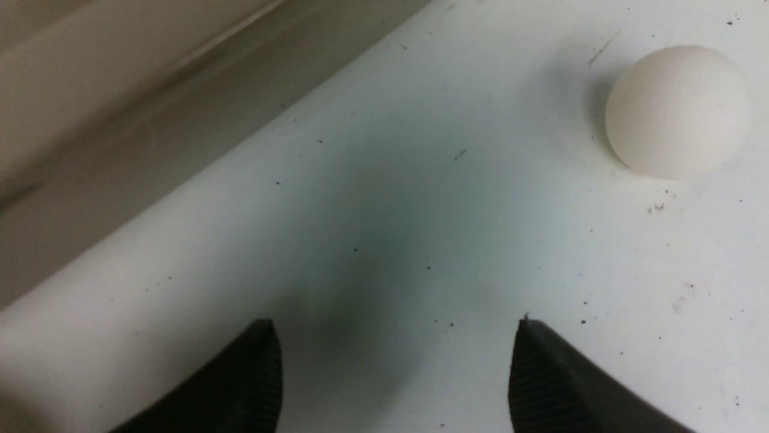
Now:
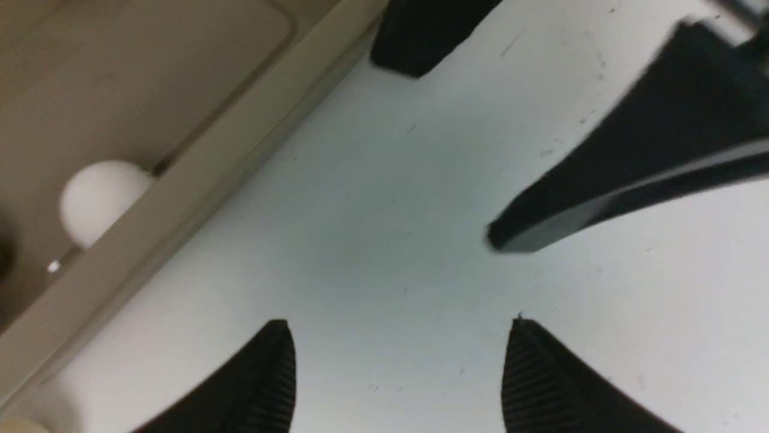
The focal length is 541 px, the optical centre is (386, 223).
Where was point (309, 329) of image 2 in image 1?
out of view
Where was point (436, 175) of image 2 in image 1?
[509, 225]
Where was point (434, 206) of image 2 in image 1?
[506, 273]
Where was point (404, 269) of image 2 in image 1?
[463, 372]
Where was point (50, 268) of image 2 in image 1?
out of view
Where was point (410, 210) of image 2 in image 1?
[471, 277]
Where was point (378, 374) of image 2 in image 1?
out of view
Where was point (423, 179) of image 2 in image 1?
[490, 230]
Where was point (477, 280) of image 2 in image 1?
hidden
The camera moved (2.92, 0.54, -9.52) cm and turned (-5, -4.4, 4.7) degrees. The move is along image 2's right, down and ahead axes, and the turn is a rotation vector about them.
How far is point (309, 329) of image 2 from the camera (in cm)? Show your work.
Match in image 1: out of view, so can't triangulate
Depth by eye ≈ 23.8 cm
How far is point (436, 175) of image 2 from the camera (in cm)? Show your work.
Match in image 1: (509, 225)
Lens distortion: small
With the camera's turn undone = (509, 225) rotated by (5, 4.4, -4.7) degrees = (552, 165)
Disparity in x = 552 - 436 = 116 px
Pixels from centre = 552 - 386 = 166 px
Depth = (focal length · move right - pixels from centre · move ahead) / disparity = (541 · 2.92 - 166 · (-9.52)) / 116 = (1579.72 - (-1580.32)) / 116 = 3160.04 / 116 = 27.2 cm
